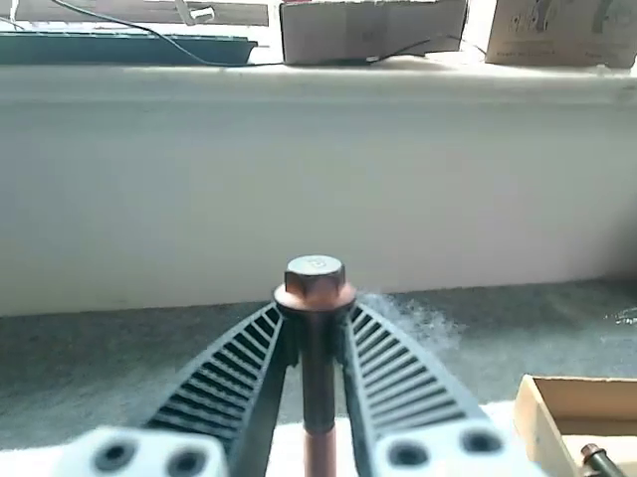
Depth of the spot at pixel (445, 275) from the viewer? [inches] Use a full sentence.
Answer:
The z-distance from the camera to the spot at pixel (445, 275) is 23.2 inches.
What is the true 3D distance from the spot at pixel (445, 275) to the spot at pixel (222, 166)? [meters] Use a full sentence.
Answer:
The distance of the spot at pixel (445, 275) from the spot at pixel (222, 166) is about 0.318 meters.
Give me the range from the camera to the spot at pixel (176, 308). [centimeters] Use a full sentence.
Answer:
The distance between the lens and the spot at pixel (176, 308) is 52.9 centimeters.
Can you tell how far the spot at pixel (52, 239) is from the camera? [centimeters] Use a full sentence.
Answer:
The spot at pixel (52, 239) sits 47.2 centimeters from the camera.
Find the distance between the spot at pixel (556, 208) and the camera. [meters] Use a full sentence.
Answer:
Seen from the camera, the spot at pixel (556, 208) lies at a depth of 0.574 meters.
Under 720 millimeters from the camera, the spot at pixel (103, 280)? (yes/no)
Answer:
Yes
